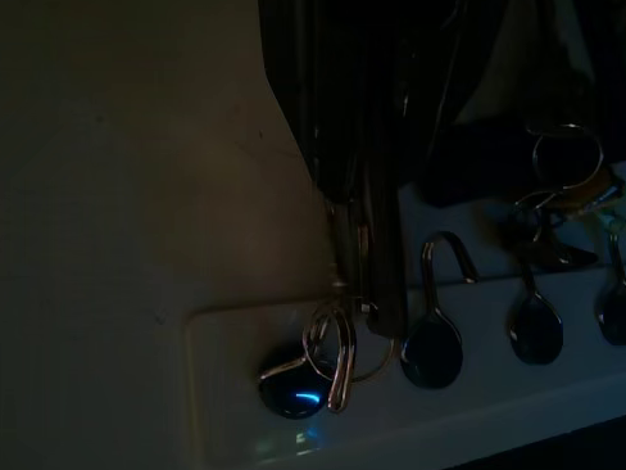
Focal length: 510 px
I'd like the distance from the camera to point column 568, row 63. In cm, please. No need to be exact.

15 centimeters

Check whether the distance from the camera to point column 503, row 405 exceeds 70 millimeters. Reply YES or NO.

YES

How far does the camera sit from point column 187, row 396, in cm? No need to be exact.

12 centimeters

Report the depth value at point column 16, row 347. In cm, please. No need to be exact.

11 centimeters

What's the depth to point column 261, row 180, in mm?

131 millimeters

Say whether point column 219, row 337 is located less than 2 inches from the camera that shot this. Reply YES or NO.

NO

